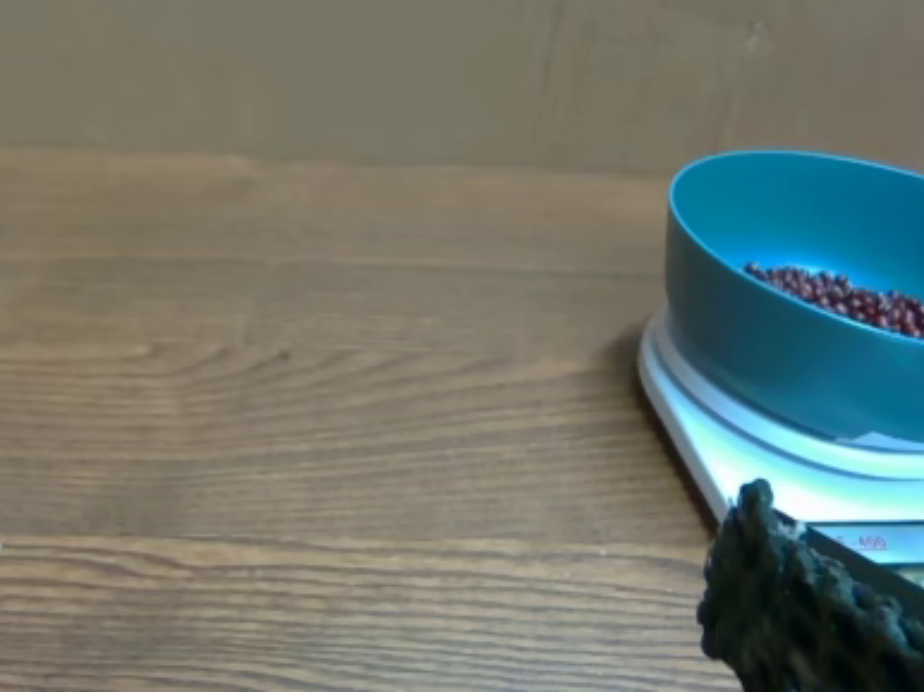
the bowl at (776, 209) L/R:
Right.
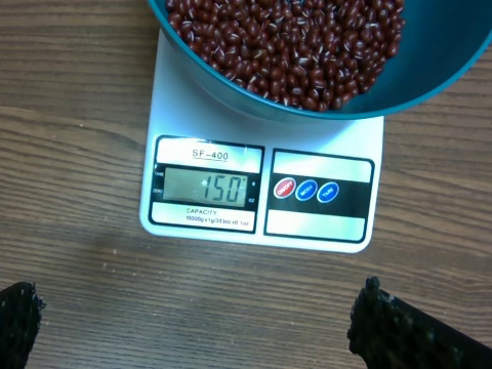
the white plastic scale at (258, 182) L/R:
Right.
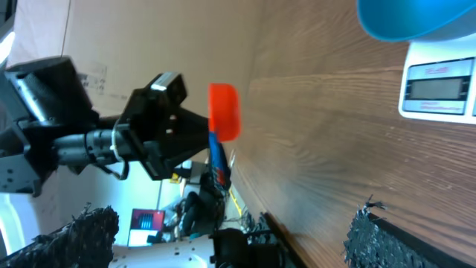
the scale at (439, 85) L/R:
Right.
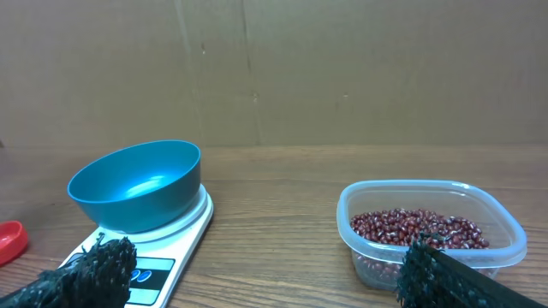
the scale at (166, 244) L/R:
Left.
